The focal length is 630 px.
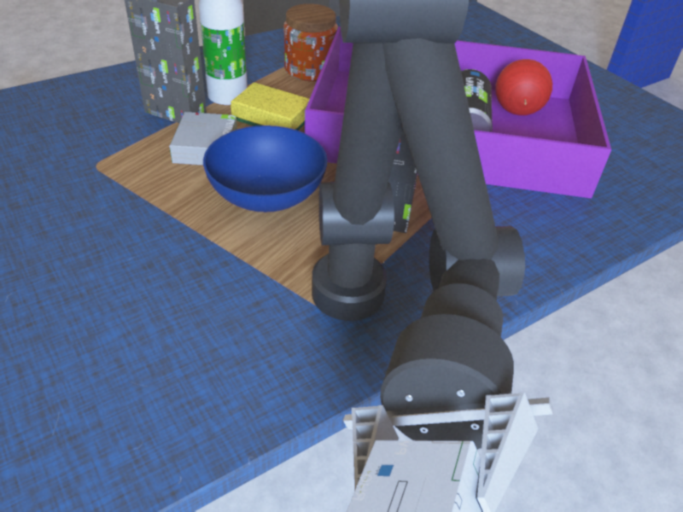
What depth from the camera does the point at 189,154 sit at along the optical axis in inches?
32.10

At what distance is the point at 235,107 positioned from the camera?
2.935 ft

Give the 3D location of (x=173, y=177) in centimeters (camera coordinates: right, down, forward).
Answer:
(-21.5, -10.1, 80.5)

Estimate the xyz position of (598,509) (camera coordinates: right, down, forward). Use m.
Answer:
(0.578, 0.568, 1.412)

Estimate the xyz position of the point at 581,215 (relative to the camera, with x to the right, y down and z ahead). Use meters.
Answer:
(0.302, -0.051, 0.791)

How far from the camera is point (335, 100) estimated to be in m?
0.962

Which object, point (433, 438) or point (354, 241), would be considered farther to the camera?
point (354, 241)

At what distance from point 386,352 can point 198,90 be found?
482mm

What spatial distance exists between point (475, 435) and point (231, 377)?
0.874ft

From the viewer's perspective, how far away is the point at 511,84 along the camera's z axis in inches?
35.65

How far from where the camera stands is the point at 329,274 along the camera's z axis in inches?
25.05

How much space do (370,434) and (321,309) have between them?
0.851ft

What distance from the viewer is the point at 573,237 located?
759mm

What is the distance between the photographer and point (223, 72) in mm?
907

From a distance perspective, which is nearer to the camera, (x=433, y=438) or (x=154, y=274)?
(x=433, y=438)

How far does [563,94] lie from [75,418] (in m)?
0.838

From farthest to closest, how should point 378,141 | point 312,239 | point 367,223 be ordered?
point 312,239 → point 367,223 → point 378,141

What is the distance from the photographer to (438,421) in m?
0.391

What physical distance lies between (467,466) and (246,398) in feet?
0.953

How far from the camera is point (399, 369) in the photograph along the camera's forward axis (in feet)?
1.270

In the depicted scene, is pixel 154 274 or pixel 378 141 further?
pixel 154 274

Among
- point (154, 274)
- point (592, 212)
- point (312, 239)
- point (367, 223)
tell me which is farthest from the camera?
point (592, 212)

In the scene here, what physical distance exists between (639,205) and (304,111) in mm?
467
